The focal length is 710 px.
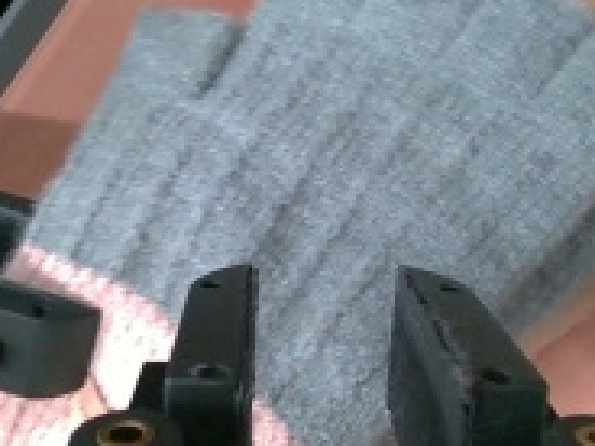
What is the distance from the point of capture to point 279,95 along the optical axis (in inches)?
6.19

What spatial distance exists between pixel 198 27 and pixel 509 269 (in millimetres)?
88

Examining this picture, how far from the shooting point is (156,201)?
0.492 ft

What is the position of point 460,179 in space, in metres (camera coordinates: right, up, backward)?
(0.032, 0.009, -0.144)

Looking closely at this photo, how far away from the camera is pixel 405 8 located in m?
0.161

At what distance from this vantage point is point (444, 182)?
0.474ft

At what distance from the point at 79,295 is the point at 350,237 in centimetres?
5.9

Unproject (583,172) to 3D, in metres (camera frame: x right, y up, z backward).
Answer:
(0.055, 0.009, -0.139)

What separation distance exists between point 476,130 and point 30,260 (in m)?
0.099

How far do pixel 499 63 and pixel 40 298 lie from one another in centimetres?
10.6

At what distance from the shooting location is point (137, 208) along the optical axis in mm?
150

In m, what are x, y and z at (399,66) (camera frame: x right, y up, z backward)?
(0.022, 0.034, -0.157)

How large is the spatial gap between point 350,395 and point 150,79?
8.5 cm

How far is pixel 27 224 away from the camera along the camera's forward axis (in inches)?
6.19

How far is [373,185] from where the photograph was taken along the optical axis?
0.482ft

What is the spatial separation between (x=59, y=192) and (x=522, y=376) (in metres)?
0.117

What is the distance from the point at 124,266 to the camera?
14.8cm

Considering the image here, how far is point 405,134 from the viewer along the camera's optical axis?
0.492ft

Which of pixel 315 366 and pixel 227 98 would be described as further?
pixel 227 98
